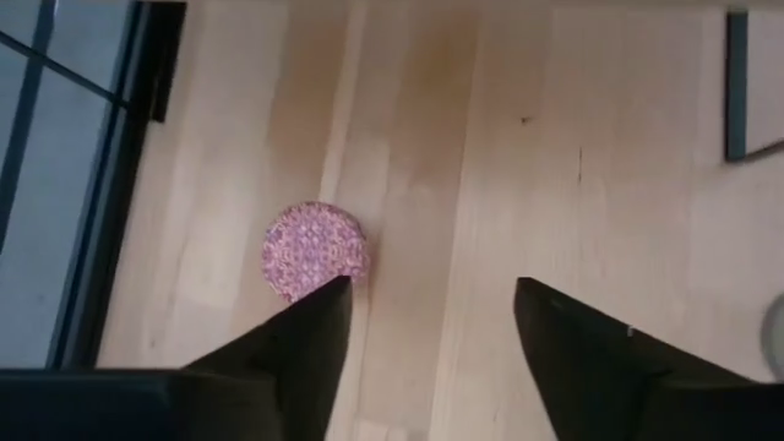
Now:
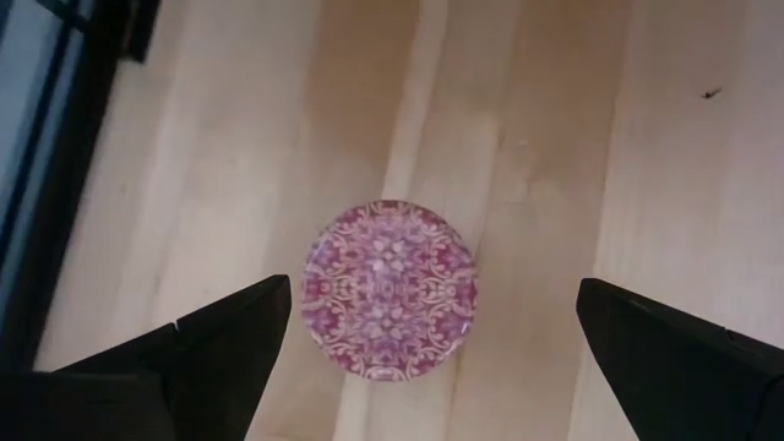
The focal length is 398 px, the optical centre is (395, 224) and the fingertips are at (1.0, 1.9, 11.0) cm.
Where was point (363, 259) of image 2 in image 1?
[295, 236]
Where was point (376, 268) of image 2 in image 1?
[303, 241]
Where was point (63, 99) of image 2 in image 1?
[116, 149]
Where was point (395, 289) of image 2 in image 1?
[314, 253]
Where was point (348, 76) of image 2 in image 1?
[294, 123]
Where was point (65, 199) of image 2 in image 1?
[119, 214]
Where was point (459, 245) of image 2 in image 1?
[350, 225]
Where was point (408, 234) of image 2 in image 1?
[320, 220]
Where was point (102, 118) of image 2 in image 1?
[139, 161]
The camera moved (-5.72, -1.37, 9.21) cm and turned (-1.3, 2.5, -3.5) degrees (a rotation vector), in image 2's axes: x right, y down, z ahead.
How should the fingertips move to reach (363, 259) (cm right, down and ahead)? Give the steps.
In image 1: (295, 236)
Lens distortion: small
Without the rotation = (295, 236) rotated by (1.3, -2.5, 3.5) degrees = (276, 220)
Disparity in x = 276 - 363 = -87 px
Pixels from centre = 276 - 395 = -119 px
Depth = (focal length * move right - pixels from centre * move ahead) / disparity = (398 * (-5.72) - (-119) * 9.21) / (-87) = (-2276.56 - (-1095.99)) / (-87) = -1180.57 / (-87) = 13.6 cm
Right of the camera = (x - centre x) * depth / focal length = (363 - 395) * 13.6 / 398 = -1.1 cm
Down from the camera = (y - centre y) * depth / focal length = (259 - 224) * 13.6 / 398 = 1.2 cm
From the fingertips = (right, down, depth) - fingertips = (-1.1, 1.2, 13.6) - (1.0, 1.9, 11.0) = (-2.1, -0.7, 2.6) cm
Between the fingers? no
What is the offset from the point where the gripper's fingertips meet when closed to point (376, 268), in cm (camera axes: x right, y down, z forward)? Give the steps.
In image 1: (303, 241)
Lens distortion: small
Without the rotation = (303, 241) rotated by (1.3, -2.5, 3.5) degrees = (284, 226)
Disparity in x = 284 - 376 = -92 px
Pixels from centre = 284 - 395 = -111 px
Depth = (focal length * move right - pixels from centre * move ahead) / disparity = (398 * (-5.72) - (-111) * 9.21) / (-92) = (-2276.56 - (-1022.31)) / (-92) = -1254.25 / (-92) = 13.6 cm
Right of the camera = (x - centre x) * depth / focal length = (376 - 395) * 13.6 / 398 = -0.6 cm
Down from the camera = (y - centre y) * depth / focal length = (268 - 224) * 13.6 / 398 = 1.5 cm
From the fingertips = (right, down, depth) - fingertips = (-0.6, 1.5, 13.6) - (1.0, 1.9, 11.0) = (-1.6, -0.4, 2.6) cm
Between the fingers? no
